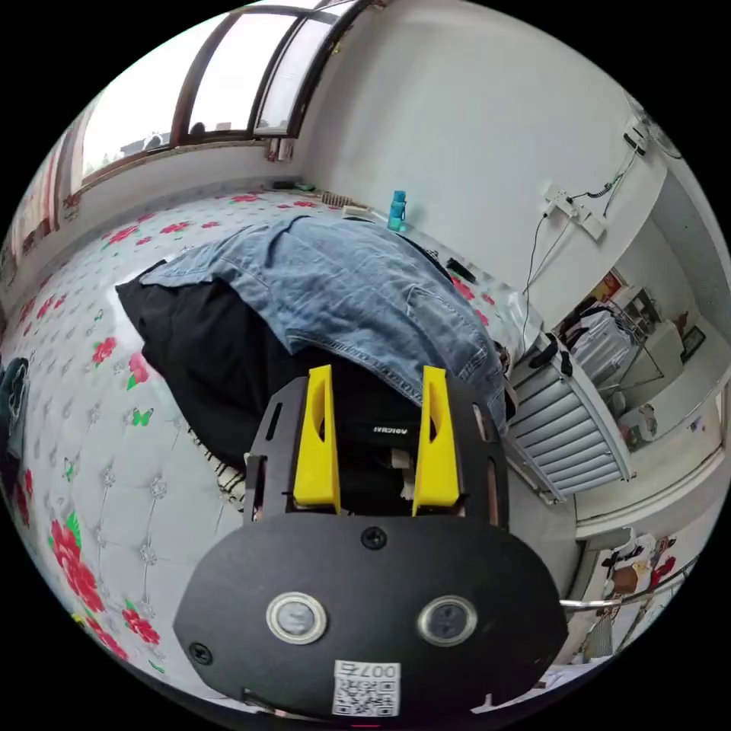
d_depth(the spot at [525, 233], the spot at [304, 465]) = 55.9 cm
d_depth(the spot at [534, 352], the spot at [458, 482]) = 59.5 cm
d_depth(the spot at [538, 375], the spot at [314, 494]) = 63.7 cm
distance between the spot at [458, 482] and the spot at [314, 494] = 4.7 cm
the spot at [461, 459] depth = 6.8 cm
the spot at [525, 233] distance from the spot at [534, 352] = 49.9 cm
